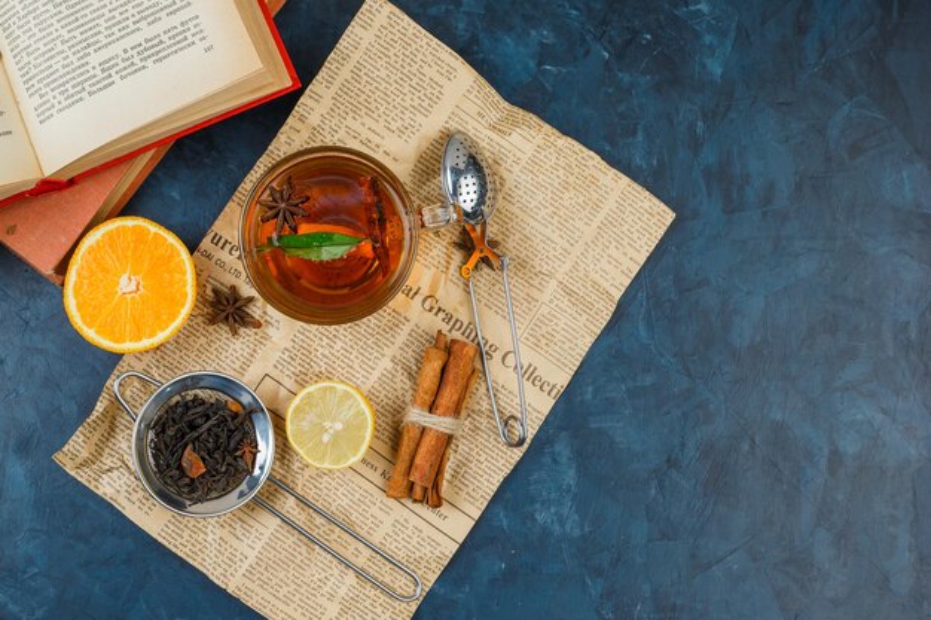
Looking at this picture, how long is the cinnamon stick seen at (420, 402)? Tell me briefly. 9.2 centimetres, roughly.
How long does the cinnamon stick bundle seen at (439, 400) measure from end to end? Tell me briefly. About 8.8 centimetres, I think.
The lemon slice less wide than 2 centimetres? no
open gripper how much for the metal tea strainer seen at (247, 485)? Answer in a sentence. It's about 6.3 centimetres across.
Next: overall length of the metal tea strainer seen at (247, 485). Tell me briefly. around 19.8 centimetres
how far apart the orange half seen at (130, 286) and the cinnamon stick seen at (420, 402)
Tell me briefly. About 16.2 centimetres apart.
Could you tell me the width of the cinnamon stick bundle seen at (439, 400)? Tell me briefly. Roughly 3.0 centimetres.
